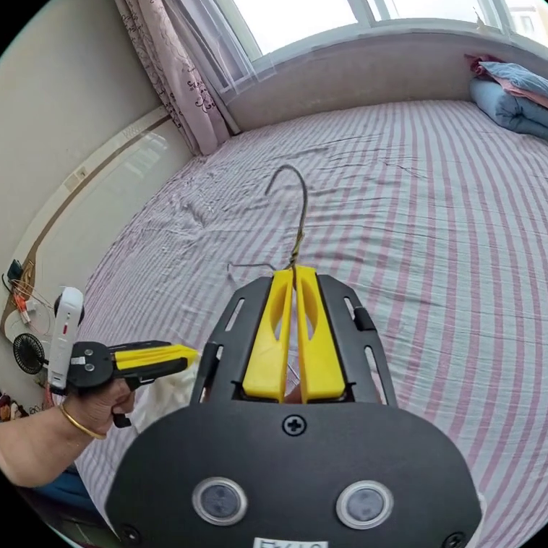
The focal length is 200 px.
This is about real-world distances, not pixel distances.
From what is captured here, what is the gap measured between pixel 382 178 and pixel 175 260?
1.896 feet

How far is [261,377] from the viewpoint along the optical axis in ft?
0.21

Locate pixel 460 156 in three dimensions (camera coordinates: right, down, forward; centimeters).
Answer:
(41.6, -26.8, 28.4)

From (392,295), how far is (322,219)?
0.20 m

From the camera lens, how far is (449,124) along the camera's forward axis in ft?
1.18

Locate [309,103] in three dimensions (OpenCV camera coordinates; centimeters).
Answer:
(17.1, -94.4, 87.3)

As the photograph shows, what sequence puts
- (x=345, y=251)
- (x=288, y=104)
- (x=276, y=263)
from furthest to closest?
1. (x=288, y=104)
2. (x=276, y=263)
3. (x=345, y=251)

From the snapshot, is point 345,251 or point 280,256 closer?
point 345,251

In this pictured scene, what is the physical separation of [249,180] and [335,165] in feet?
0.98

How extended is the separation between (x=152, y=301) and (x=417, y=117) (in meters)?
1.02

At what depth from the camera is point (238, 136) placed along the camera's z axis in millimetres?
1179

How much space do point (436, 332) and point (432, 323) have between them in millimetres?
11

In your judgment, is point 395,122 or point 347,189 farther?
point 395,122

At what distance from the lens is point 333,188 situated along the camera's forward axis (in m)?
0.41

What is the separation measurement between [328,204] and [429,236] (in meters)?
0.20

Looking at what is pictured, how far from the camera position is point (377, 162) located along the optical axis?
39.3 centimetres

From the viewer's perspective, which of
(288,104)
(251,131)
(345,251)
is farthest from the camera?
(251,131)

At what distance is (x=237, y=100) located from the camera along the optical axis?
100.5 centimetres

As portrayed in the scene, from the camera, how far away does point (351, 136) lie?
1.738 ft

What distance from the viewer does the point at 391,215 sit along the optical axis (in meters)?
0.29

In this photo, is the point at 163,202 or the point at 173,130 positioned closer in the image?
the point at 163,202

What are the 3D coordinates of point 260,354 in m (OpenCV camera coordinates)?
(-0.005, 0.029, 0.071)

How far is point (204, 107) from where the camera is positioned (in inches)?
39.11
